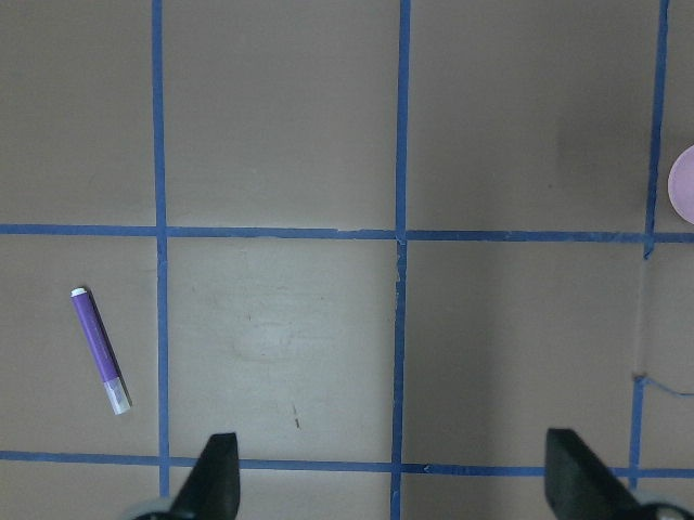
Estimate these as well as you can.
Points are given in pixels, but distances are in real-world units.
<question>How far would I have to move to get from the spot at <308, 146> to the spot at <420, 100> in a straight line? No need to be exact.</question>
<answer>118mm</answer>
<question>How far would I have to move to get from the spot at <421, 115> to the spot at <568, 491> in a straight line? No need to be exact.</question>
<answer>415mm</answer>
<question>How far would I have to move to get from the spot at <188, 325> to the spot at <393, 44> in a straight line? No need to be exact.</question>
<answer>347mm</answer>
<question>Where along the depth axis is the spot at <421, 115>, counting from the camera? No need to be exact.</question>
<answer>492mm</answer>
